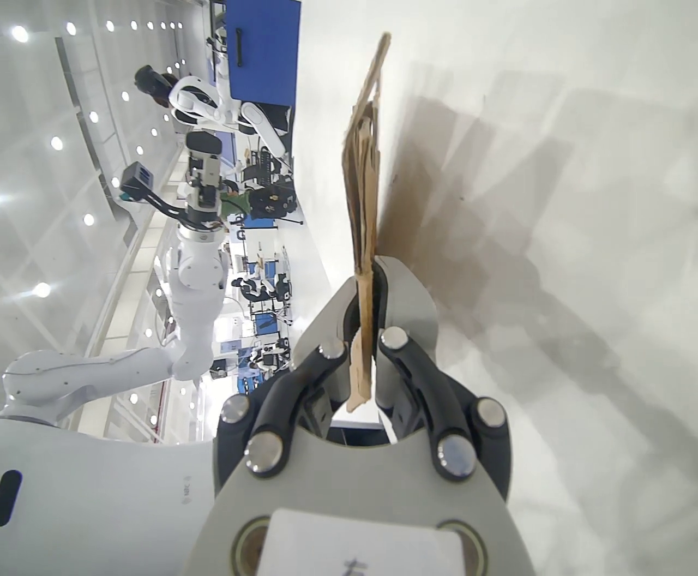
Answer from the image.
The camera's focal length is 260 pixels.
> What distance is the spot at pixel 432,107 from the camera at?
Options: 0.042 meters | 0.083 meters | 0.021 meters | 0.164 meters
0.164 meters
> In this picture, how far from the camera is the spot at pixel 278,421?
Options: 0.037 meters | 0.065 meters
0.065 meters
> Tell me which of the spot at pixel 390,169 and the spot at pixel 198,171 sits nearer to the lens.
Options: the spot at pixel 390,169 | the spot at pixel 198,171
the spot at pixel 390,169
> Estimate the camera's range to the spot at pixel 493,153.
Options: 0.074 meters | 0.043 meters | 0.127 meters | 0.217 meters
0.127 meters
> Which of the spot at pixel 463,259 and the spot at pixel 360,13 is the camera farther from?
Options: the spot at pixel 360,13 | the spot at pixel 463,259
the spot at pixel 360,13
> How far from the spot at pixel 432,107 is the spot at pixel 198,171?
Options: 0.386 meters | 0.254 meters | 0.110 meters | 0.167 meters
0.386 meters
